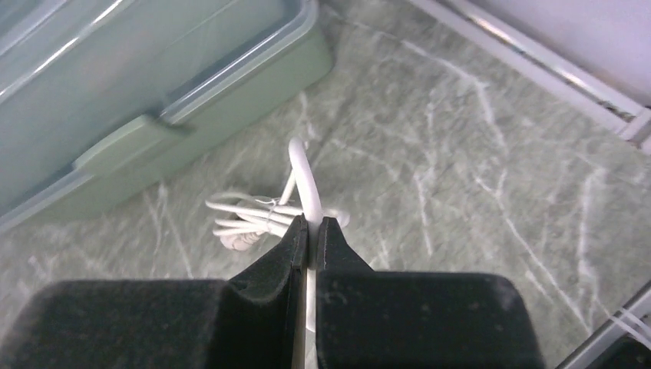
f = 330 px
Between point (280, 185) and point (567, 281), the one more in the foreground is point (567, 281).
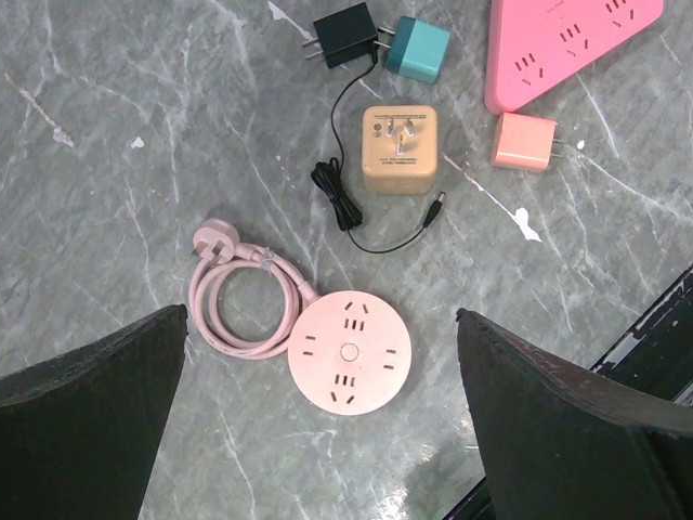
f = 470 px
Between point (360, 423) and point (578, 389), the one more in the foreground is point (578, 389).
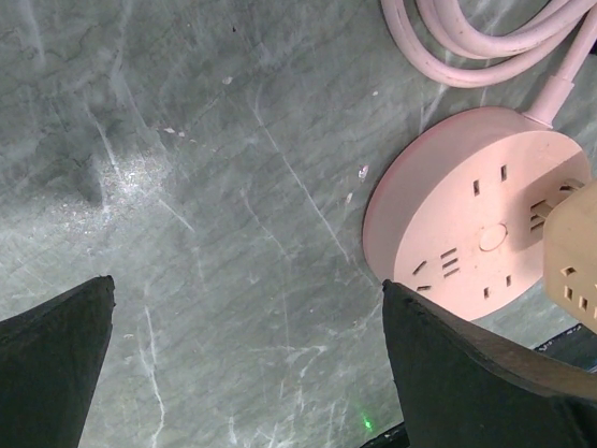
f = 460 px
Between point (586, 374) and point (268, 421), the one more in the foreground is point (586, 374).
